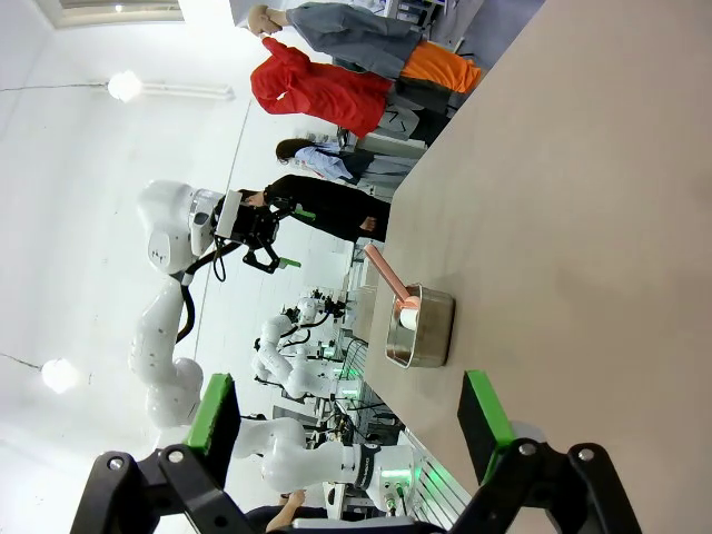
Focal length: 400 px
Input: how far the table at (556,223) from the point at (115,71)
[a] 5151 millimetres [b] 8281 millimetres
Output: [a]
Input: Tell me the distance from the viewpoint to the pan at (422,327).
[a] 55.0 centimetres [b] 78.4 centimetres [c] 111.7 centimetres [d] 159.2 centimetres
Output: [a]
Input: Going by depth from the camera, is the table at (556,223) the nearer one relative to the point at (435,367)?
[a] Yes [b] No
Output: [a]
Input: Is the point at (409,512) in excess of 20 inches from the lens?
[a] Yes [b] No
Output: [a]
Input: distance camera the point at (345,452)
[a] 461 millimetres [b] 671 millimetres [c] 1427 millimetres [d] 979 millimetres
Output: [d]
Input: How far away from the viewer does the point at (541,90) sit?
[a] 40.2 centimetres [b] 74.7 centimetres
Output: [a]
